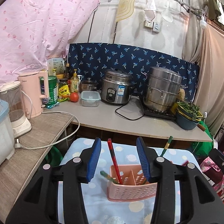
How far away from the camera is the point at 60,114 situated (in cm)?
57.0

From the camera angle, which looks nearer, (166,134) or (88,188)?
(88,188)

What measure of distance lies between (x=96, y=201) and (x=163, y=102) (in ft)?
2.328

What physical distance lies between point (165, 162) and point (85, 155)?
6.7 cm

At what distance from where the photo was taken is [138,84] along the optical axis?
41.14 inches

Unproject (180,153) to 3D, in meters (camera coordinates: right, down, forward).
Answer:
(0.379, 0.236, 0.466)

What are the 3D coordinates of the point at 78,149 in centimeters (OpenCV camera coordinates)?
(-15.6, 17.4, 45.0)

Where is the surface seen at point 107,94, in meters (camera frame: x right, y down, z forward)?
(-0.035, -0.132, 0.802)

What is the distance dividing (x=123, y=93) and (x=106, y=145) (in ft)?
1.463

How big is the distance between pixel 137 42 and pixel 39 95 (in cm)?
103.5

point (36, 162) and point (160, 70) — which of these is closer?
point (36, 162)

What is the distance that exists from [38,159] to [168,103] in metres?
0.827

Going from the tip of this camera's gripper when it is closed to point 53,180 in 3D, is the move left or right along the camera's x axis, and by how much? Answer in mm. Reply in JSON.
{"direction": "left", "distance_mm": 54}

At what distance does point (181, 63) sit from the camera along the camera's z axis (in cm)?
85.3

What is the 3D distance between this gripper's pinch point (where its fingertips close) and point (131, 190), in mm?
187

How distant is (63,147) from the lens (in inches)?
25.20

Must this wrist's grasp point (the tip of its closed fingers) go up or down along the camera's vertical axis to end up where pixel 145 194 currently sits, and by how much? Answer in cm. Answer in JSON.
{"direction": "down", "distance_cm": 21.8}

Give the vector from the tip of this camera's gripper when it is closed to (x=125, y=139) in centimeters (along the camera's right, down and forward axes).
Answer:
(7.7, 14.0, 53.2)

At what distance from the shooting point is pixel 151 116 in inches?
30.13

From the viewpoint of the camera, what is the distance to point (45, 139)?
373 mm

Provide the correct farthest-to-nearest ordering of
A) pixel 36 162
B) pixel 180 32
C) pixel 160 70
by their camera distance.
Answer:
pixel 180 32 → pixel 160 70 → pixel 36 162

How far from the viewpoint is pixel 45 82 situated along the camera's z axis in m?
0.475

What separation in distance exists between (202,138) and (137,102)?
675 millimetres

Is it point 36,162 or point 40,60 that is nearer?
point 36,162

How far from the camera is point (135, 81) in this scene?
1033 mm

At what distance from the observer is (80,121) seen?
587 millimetres

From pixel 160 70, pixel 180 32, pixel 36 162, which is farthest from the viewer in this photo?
pixel 180 32
